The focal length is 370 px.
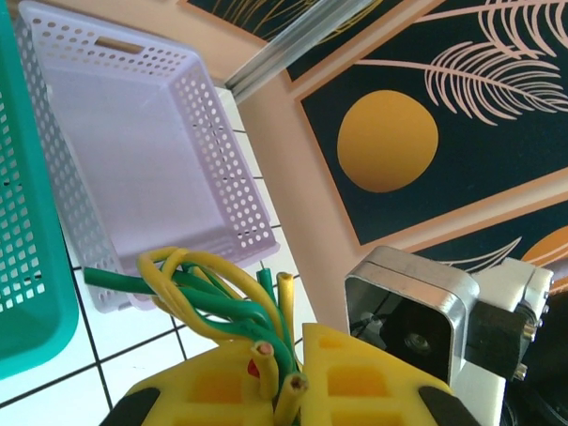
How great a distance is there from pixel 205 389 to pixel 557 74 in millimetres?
628

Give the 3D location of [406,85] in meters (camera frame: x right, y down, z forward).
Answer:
(0.206, -0.214, 0.623)

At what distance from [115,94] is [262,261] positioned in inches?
13.39

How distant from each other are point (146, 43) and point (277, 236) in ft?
1.245

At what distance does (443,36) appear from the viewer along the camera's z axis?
58.2 centimetres

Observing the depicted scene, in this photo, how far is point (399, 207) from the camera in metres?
0.649

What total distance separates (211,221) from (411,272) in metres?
0.465

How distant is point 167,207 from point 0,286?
0.771 ft

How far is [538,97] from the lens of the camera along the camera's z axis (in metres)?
0.521

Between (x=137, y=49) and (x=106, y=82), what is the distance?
0.206ft

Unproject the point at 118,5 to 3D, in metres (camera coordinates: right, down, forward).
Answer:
(-0.226, -0.284, 0.499)

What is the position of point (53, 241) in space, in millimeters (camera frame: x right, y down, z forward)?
(-178, 22, 283)

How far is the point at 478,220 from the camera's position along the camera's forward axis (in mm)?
581

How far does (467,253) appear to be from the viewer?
0.594 metres

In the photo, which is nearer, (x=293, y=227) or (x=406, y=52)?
(x=406, y=52)

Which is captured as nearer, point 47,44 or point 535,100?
point 47,44

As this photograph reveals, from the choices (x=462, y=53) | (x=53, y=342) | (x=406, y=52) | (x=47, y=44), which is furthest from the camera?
(x=406, y=52)

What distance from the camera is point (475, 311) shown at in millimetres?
122

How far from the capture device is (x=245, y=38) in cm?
67.6

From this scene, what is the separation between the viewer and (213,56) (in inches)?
27.08

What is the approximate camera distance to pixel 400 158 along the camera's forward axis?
2.098 feet

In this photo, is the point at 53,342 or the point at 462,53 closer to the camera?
the point at 53,342

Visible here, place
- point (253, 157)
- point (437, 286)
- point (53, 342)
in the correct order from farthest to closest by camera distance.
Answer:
point (253, 157), point (53, 342), point (437, 286)
